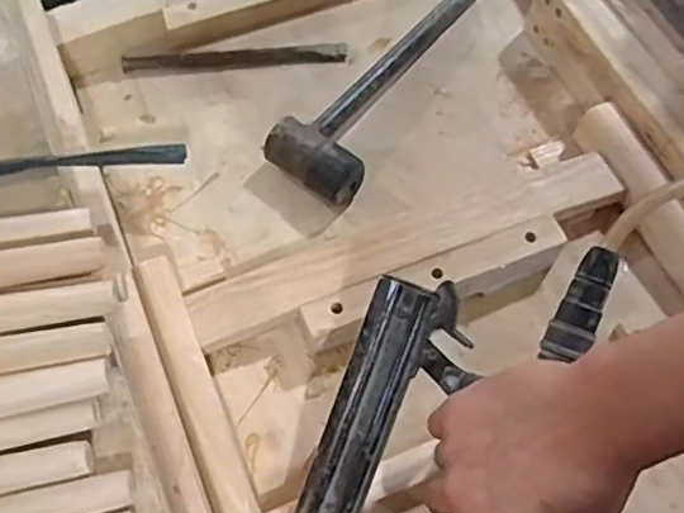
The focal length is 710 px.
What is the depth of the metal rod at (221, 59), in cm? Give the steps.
Endpoints: (122, 66), (348, 52)
Actual size ≈ 22.9 cm
Size in the image = √((348 − 122)² + (66 − 52)²) = 226 px
Depth = focal length × actual size ÷ size in the image = 710 × 22.9 ÷ 226 = 71.9 cm
